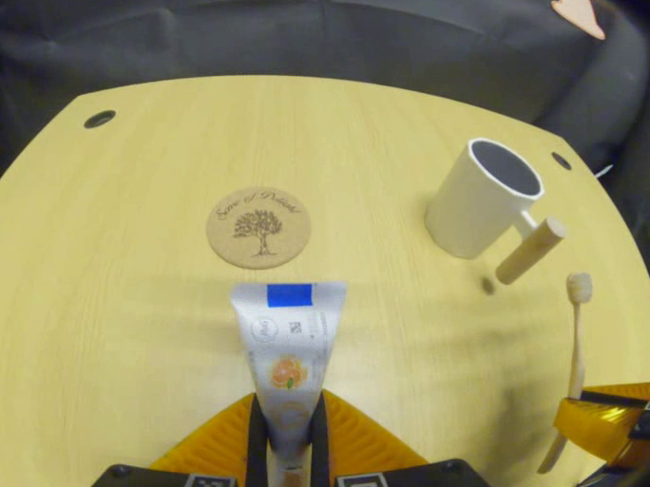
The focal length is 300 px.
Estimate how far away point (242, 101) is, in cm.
43.0
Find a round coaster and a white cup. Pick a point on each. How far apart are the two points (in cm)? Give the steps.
Round coaster: at (260, 216), depth ≈ 28.8 cm
White cup: at (492, 188), depth ≈ 19.1 cm
Offset in the image plane ≈ 18.5 cm
Depth offset = 28.8 - 19.1 = 9.7 cm
Total distance = √(offset in the image plane² + depth offset²) = √(18.5² + 9.7²) = 20.9 cm
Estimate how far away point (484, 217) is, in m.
0.216
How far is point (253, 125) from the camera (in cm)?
38.6
